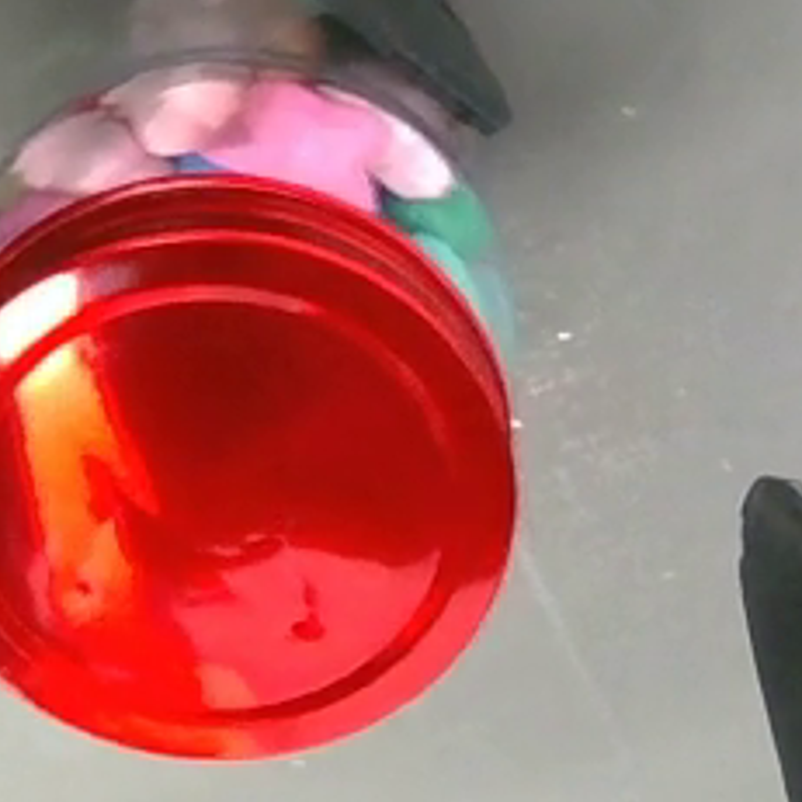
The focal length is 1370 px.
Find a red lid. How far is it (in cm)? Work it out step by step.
Location: (210, 473)
Edge pixels: (152, 747), (284, 186)
Size in the image = √((284 - 152)² + (747 - 186)²) = 576 px
Actual size ≈ 6.3 cm
Distance = focal length · actual size / size in the image = 1370 · 6.3 / 576 = 15.0 cm
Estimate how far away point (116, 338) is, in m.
0.135
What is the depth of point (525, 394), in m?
0.277
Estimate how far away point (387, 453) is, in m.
0.139
